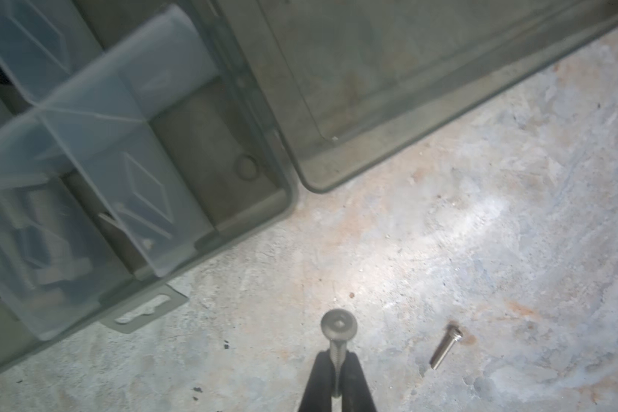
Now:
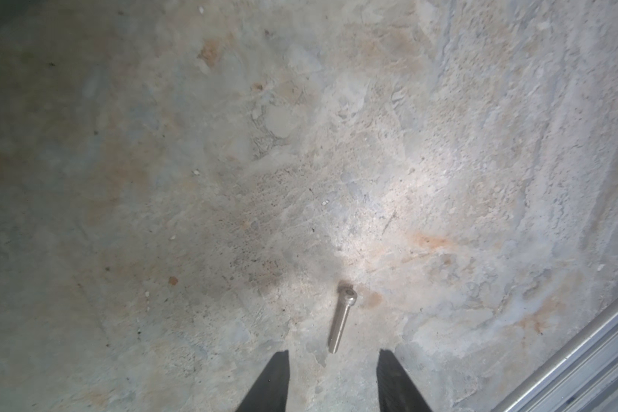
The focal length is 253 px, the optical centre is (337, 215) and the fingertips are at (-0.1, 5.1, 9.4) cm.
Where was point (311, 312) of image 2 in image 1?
[426, 337]
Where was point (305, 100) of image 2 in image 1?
[463, 207]
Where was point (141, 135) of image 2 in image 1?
[366, 211]
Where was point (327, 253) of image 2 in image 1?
[448, 301]
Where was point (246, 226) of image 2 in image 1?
[404, 273]
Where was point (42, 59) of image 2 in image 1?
[334, 167]
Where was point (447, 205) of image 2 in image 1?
[540, 288]
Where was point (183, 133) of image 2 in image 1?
[388, 214]
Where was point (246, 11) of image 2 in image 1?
[445, 156]
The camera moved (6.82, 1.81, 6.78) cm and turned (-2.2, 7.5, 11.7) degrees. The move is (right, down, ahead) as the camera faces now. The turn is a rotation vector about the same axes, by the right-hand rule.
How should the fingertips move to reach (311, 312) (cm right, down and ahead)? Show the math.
In image 1: (426, 337)
Lens distortion: small
With the camera's turn undone = (426, 337) rotated by (2.2, -7.5, -11.7) degrees = (410, 305)
Disparity in x = 410 - 311 = 99 px
Pixels from centre = 410 - 337 = 73 px
Depth = (focal length * move right - pixels from centre * move ahead) / disparity = (253 * 6.82 - 73 * 6.78) / 99 = (1725.46 - 494.94) / 99 = 1230.52 / 99 = 12.4 cm
Right of the camera ≈ -1.3 cm
Down from the camera ≈ 4.5 cm
Offset = (right, down, depth) - fingertips = (-1.3, 4.5, 12.4) - (-0.1, 5.1, 9.4) = (-1.2, -0.6, 3.0) cm
Is that point where the fingertips would close? no
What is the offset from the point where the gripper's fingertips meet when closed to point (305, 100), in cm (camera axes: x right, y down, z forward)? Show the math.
In image 1: (463, 207)
Lens distortion: small
With the camera's turn undone = (463, 207) rotated by (2.2, -7.5, -11.7) degrees = (420, 177)
Disparity in x = 420 - 305 = 115 px
Pixels from centre = 420 - 337 = 83 px
Depth = (focal length * move right - pixels from centre * move ahead) / disparity = (253 * 6.82 - 83 * 6.78) / 115 = (1725.46 - 562.74) / 115 = 1162.72 / 115 = 10.1 cm
Right of the camera ≈ -1.3 cm
Down from the camera ≈ -4.4 cm
Offset = (right, down, depth) - fingertips = (-1.3, -4.4, 10.1) - (-0.1, 5.1, 9.4) = (-1.2, -9.5, 0.7) cm
Is that point where the fingertips would close? no
